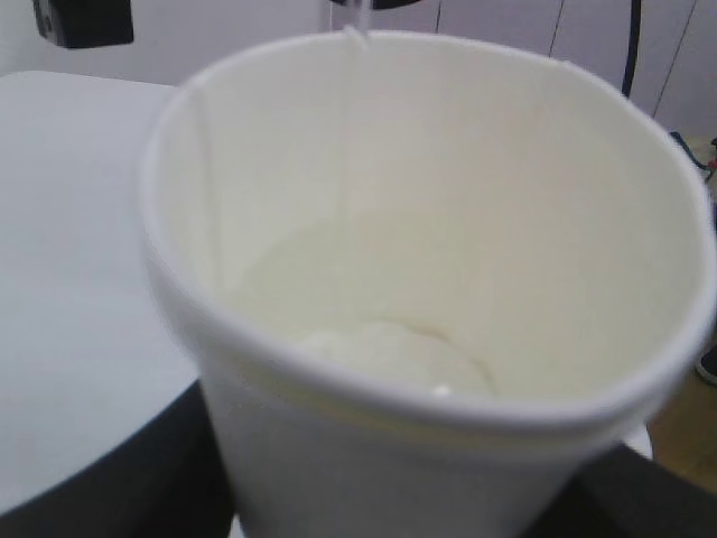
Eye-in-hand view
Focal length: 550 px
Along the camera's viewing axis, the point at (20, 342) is twenty-eight centimetres out.
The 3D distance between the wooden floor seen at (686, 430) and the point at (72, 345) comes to one hundred twenty-one centimetres.
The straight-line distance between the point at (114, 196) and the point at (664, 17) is one hundred seventy-eight centimetres.
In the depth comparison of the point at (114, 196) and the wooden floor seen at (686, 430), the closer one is the point at (114, 196).
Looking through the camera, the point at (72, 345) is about twenty-eight centimetres away.
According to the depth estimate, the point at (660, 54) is one hundred seventy-one centimetres from the camera.
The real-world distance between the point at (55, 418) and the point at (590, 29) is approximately one hundred seventy-six centimetres.
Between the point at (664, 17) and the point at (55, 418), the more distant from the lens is the point at (664, 17).
